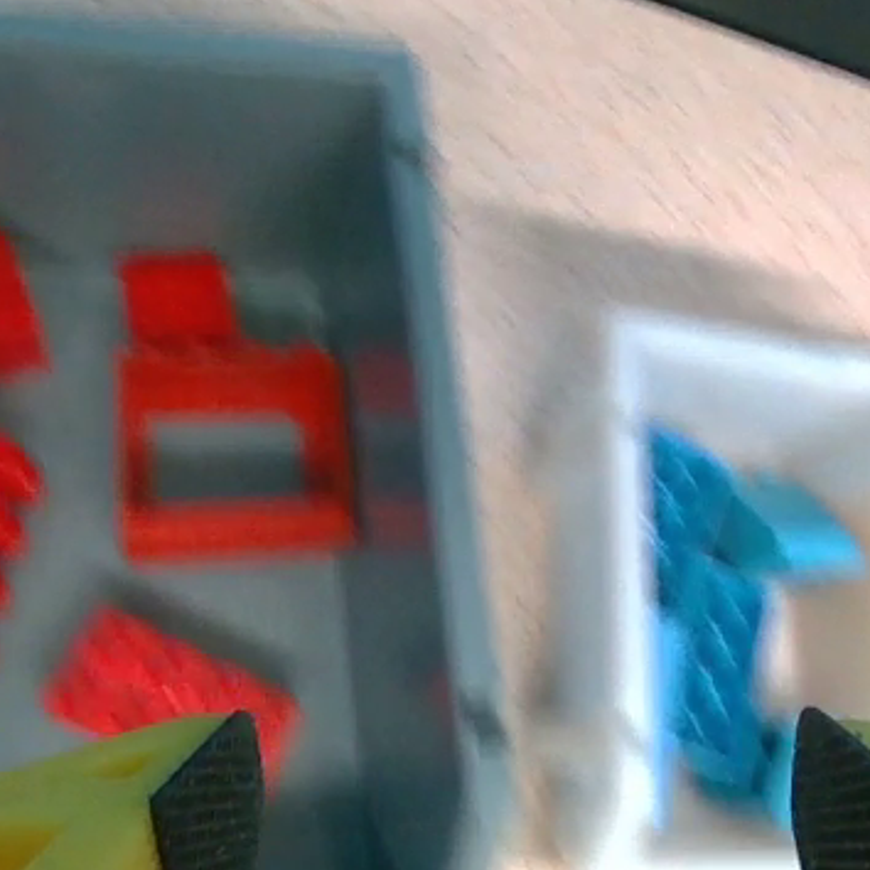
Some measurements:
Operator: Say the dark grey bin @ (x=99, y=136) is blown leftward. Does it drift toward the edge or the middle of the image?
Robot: the edge
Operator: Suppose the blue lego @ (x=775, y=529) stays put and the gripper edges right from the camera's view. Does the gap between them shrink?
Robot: yes
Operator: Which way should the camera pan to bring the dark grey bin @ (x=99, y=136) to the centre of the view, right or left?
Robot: left
